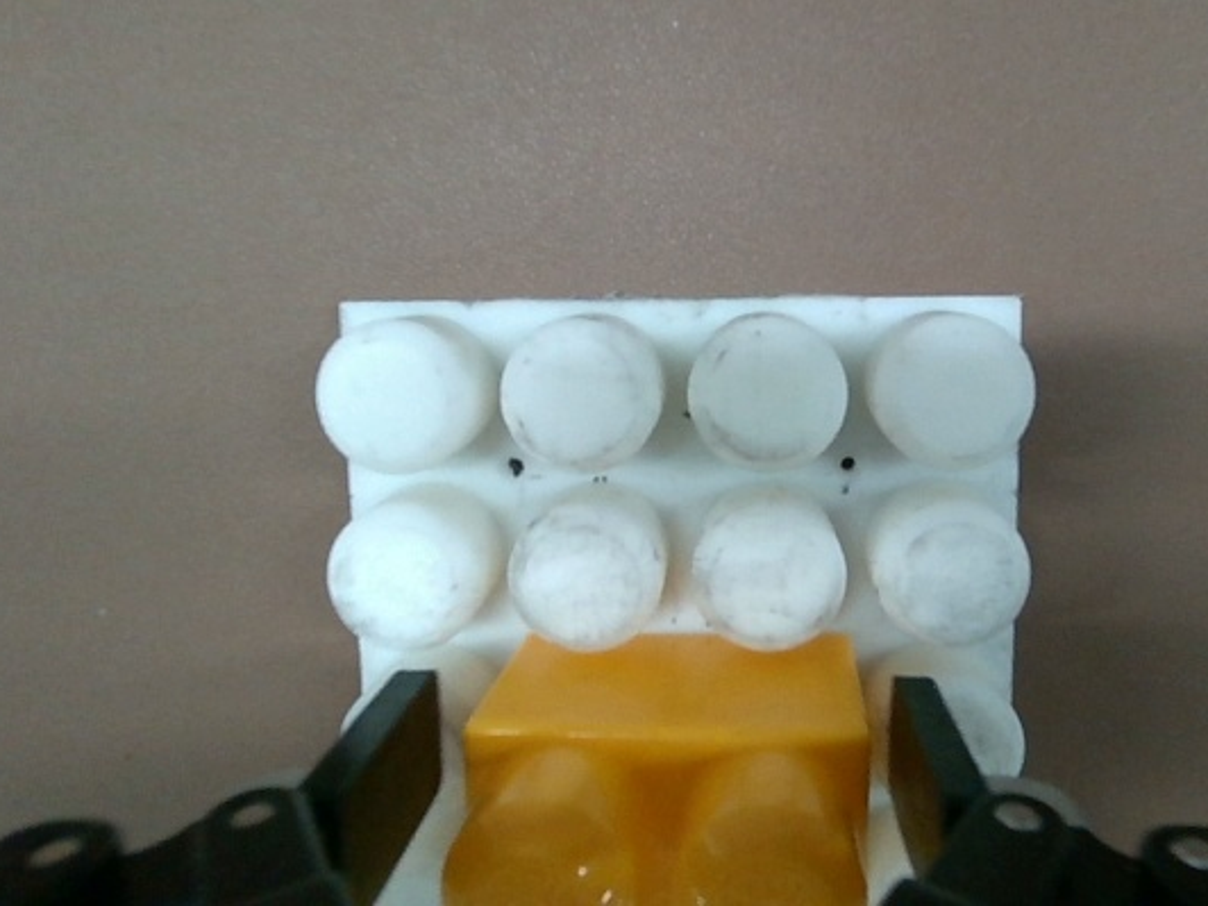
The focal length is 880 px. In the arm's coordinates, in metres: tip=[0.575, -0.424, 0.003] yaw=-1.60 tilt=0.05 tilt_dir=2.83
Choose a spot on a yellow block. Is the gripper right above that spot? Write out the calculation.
Yellow block: at (668, 770)
Where the gripper would land: (667, 704)
Offset right in the picture ~ 0.002 m
Offset up in the picture ~ 0.003 m
Picture right, in the arm's axes = (cos(yaw), sin(yaw)) = (cos(-1.60), sin(-1.60)) = (-0.029, -1.000)
Picture up, in the arm's axes = (-sin(yaw), cos(yaw)) = (1.000, -0.029)
Move = offset right * picture right + offset up * picture up = 0.002 * (-0.029, -1.000) + 0.003 * (1.000, -0.029) = (0.003, -0.002) m
New position = tip + move = (0.575, -0.424) + (0.003, -0.002) = (0.578, -0.426) m
Length of the move = sqrt(0.003**2 + (-0.002)**2) = 0.004 m
Lined up (within 0.02 m)? 0.004 < 0.02, so yes
